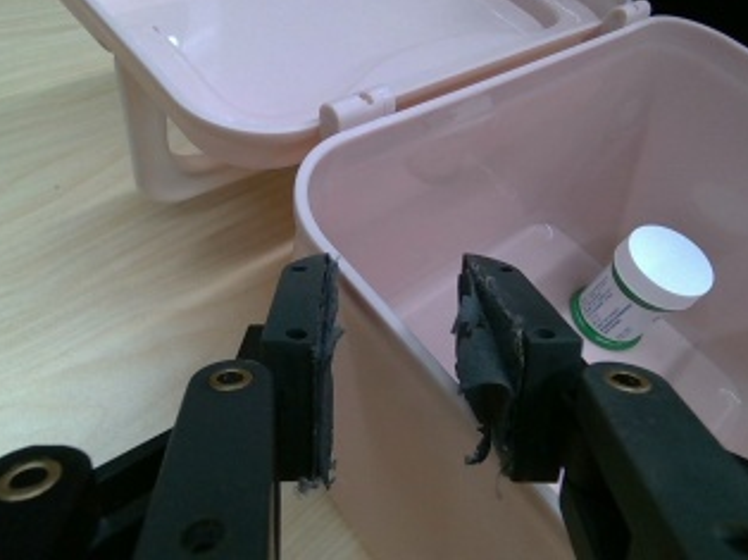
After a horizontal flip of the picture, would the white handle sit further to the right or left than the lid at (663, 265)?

Right

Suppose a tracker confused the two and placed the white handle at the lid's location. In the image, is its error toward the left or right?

Right

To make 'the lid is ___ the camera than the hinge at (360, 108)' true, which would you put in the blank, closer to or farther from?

Farther from

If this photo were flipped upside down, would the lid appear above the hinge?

Yes

